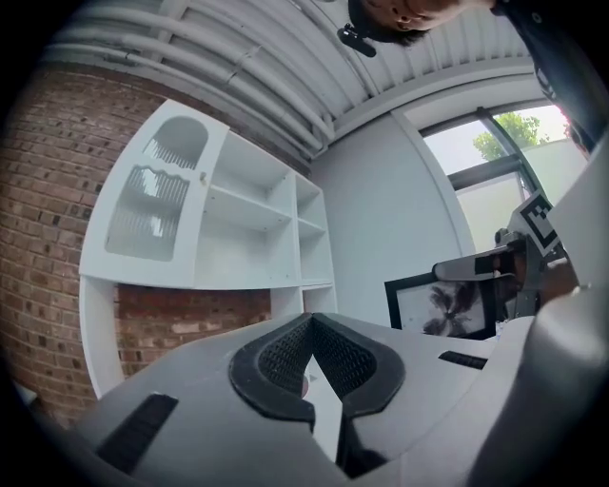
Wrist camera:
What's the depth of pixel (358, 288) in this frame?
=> 0.955 metres
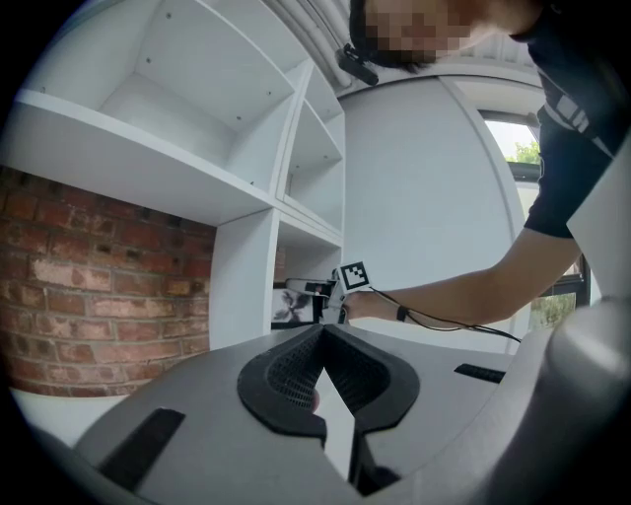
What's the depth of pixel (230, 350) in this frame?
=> 0.065 metres
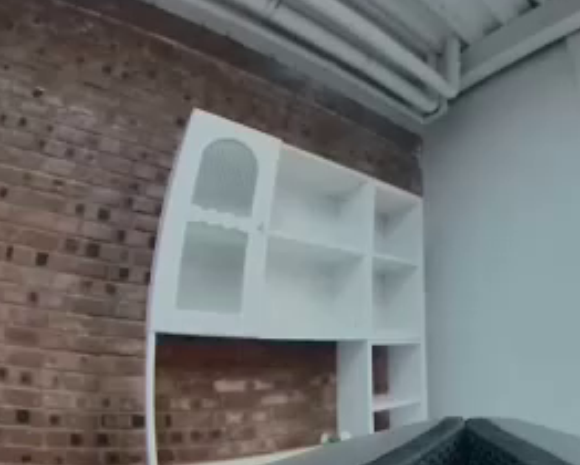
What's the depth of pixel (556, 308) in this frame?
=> 0.842 metres
